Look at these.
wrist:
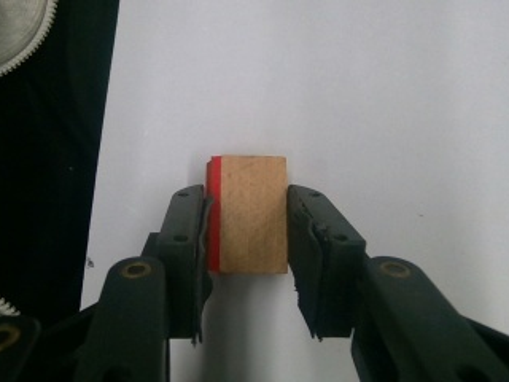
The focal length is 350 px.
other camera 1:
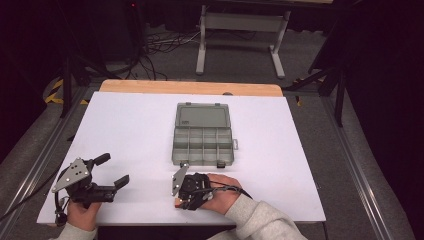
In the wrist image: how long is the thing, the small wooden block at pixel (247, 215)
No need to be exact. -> close to 3 centimeters
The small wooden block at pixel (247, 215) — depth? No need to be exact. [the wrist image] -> The camera is 9 centimeters from the small wooden block at pixel (247, 215).
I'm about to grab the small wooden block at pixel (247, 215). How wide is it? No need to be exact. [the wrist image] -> I'd say 2 centimeters.
